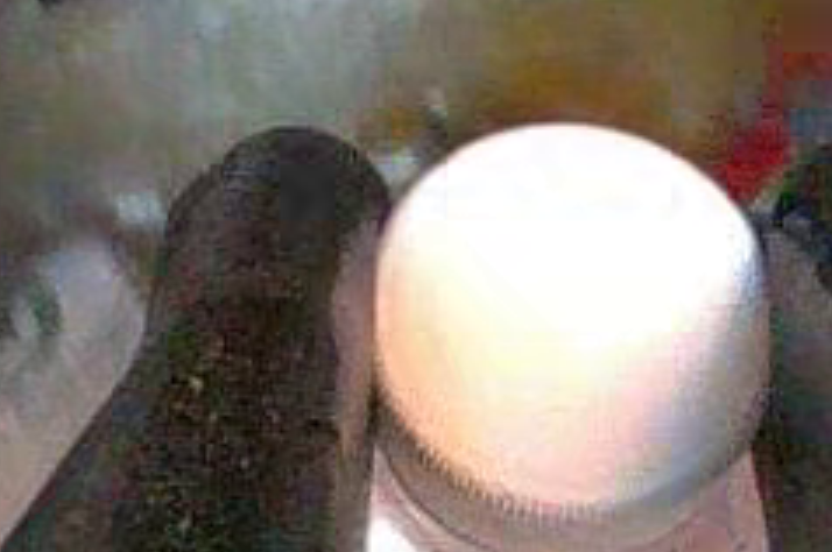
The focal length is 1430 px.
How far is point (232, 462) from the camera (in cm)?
6.5
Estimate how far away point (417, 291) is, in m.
0.092
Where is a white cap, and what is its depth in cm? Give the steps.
Position in the image: (568, 270)
Opposite edges: (573, 127), (573, 518)
Span in pixels = 518 − 127 = 391 px
Actual span ≈ 2.7 cm
Distance from the camera = focal length × actual span / span in pixels = 1430 × 2.7 / 391 = 9.9 cm
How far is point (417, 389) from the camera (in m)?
0.089
